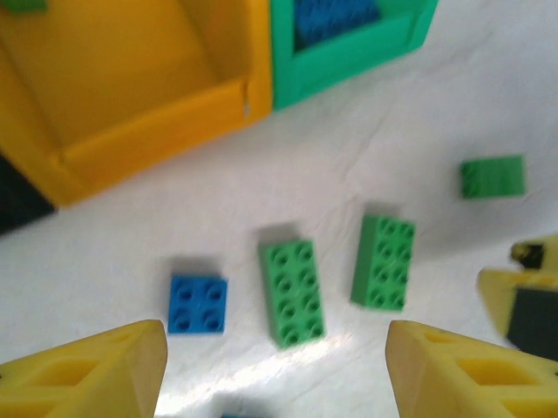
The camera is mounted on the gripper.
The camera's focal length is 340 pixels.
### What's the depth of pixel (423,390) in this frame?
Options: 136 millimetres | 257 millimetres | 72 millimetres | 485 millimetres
72 millimetres

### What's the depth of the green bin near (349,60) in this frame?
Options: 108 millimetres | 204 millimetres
204 millimetres

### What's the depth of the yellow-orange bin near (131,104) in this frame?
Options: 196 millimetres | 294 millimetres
196 millimetres

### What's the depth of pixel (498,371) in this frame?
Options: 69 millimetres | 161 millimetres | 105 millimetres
69 millimetres

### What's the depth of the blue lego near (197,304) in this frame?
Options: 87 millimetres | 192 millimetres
192 millimetres

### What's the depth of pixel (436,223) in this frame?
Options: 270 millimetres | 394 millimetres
270 millimetres

